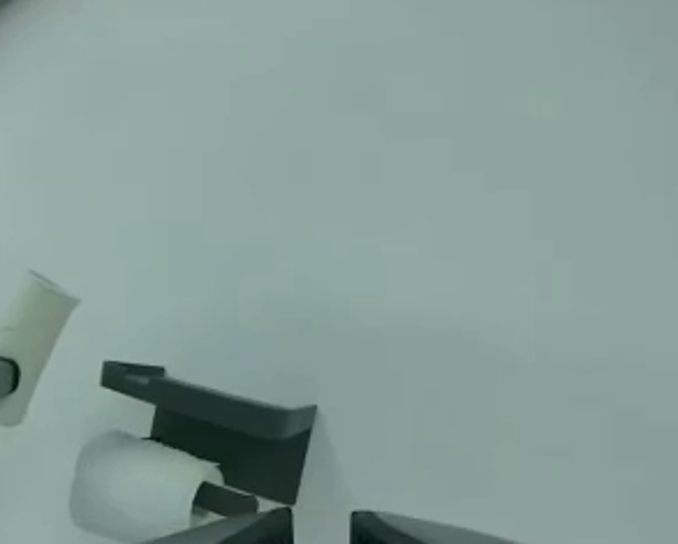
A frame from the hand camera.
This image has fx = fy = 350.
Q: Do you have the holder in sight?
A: Yes.
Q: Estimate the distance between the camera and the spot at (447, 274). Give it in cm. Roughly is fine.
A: About 32 centimeters from the camera.
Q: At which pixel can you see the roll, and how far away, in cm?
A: (139, 489), 21 centimeters
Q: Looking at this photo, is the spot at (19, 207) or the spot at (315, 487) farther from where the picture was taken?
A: I'd go with the spot at (19, 207).
